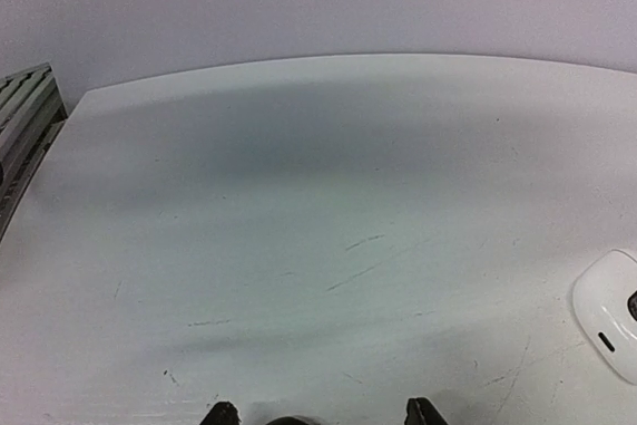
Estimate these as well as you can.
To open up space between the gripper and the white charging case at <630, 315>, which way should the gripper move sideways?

left

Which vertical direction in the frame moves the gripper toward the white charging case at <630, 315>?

up

